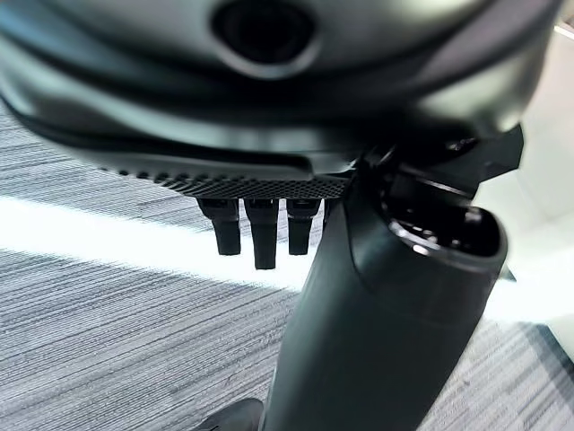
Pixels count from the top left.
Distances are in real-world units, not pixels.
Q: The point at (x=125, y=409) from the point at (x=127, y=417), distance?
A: I get 1.2 cm.
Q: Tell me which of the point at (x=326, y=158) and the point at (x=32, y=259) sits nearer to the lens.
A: It's the point at (x=326, y=158).
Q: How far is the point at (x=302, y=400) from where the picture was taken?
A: It's about 7.6 cm away.
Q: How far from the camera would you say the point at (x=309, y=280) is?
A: 7.6 cm, roughly.
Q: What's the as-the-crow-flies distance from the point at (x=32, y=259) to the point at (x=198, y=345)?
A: I get 32.2 cm.
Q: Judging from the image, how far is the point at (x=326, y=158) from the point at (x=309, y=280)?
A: roughly 3.4 cm
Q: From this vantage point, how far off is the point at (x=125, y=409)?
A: Depth: 43.5 cm.
